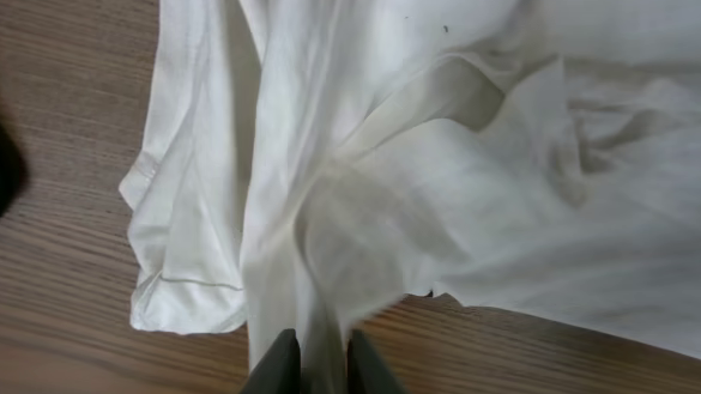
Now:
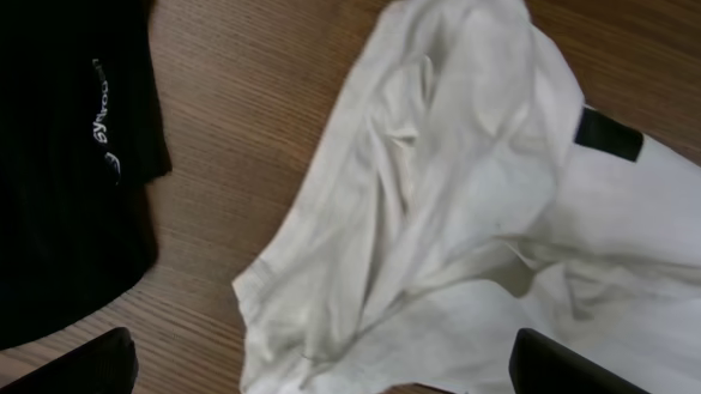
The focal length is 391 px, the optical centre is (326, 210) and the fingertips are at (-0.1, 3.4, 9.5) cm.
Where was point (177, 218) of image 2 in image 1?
[34, 108]
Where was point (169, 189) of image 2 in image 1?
[4, 64]
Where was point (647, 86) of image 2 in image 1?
out of view
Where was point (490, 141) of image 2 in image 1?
out of view
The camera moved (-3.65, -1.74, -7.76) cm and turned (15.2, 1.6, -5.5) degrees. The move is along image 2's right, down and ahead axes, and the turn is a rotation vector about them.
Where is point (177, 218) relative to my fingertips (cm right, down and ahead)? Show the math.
Same point in image 1: (34, 108)
Lens distortion: small
Corrected for the turn = (34, 108) rotated by (-15.2, -1.6, 5.5) degrees = (35, 186)
Parallax in x = 35 − 177 = -142 px
Pixels from centre = 35 − 326 = -291 px
Depth = (focal length × move right − pixels from centre × move ahead) ÷ parallax = (391 × (-3.65) − (-291) × (-7.76)) ÷ (-142) = (-1427.15 − 2258.16) ÷ (-142) = -3685.31 ÷ (-142) = 26.0 cm
Right of the camera = (x − centre x) × depth ÷ focal length = (177 − 326) × 26.0 ÷ 391 = -9.9 cm
Down from the camera = (y − centre y) × depth ÷ focal length = (218 − 210) × 26.0 ÷ 391 = 0.5 cm
Offset = (right, down, depth) − fingertips = (-9.9, 0.5, 26.0) − (-0.1, 3.4, 9.5) = (-9.8, -2.9, 16.5) cm
Would the fingertips close on that exact spot? no
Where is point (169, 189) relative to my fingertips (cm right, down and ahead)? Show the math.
Same point in image 1: (4, 64)
Lens distortion: small
Corrected for the turn = (4, 64) rotated by (-15.2, -1.6, 5.5) degrees = (19, 143)
Parallax in x = 19 − 169 = -150 px
Pixels from centre = 19 − 326 = -307 px
Depth = (focal length × move right − pixels from centre × move ahead) ÷ parallax = (391 × (-3.65) − (-307) × (-7.76)) ÷ (-150) = (-1427.15 − 2382.32) ÷ (-150) = -3809.47 ÷ (-150) = 25.4 cm
Right of the camera = (x − centre x) × depth ÷ focal length = (169 − 326) × 25.4 ÷ 391 = -10.2 cm
Down from the camera = (y − centre y) × depth ÷ focal length = (189 − 210) × 25.4 ÷ 391 = -1.4 cm
Offset = (right, down, depth) − fingertips = (-10.2, -1.4, 25.4) − (-0.1, 3.4, 9.5) = (-10.1, -4.8, 15.9) cm
Would the fingertips close on that exact spot? no
